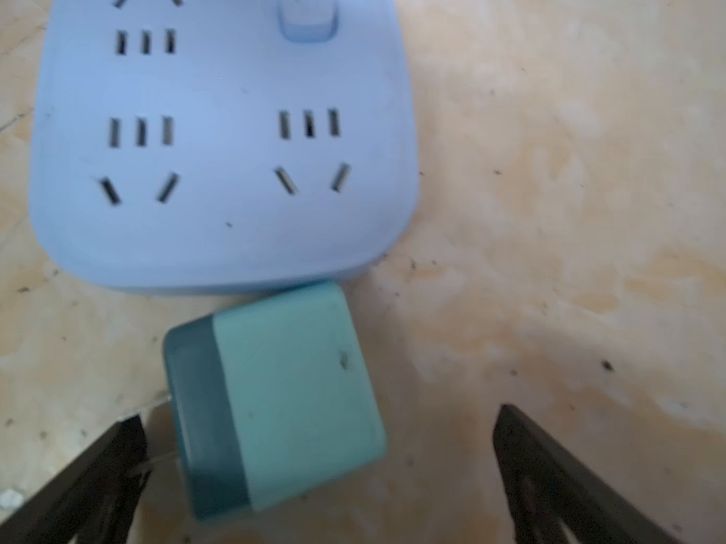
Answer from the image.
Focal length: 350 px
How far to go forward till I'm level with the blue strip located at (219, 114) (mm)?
33 millimetres
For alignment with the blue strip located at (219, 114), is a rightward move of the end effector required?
no
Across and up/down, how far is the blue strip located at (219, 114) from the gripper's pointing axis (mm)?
25 millimetres to the left, 73 millimetres up
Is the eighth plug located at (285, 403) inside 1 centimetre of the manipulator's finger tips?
no
